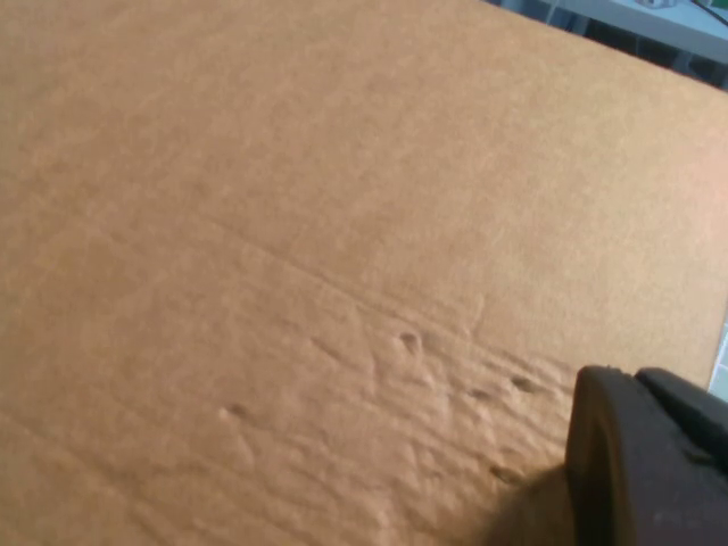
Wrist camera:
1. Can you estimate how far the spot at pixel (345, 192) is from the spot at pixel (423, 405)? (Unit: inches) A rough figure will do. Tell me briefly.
About 2 in apart.
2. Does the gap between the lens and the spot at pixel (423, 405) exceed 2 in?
Yes.
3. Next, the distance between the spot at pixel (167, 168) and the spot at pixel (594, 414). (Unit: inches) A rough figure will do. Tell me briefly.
Straight line: 4 in.
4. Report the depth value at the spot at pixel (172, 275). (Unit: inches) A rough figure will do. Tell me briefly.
Close to 5 in.
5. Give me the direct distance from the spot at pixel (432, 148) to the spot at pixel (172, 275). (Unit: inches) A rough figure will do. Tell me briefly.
Looks like 3 in.
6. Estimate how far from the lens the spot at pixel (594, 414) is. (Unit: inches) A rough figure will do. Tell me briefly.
Roughly 4 in from the viewpoint.
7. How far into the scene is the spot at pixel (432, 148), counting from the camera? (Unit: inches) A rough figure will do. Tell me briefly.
Its depth is about 7 in.
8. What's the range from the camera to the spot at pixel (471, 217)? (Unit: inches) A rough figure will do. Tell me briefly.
6 in or so.
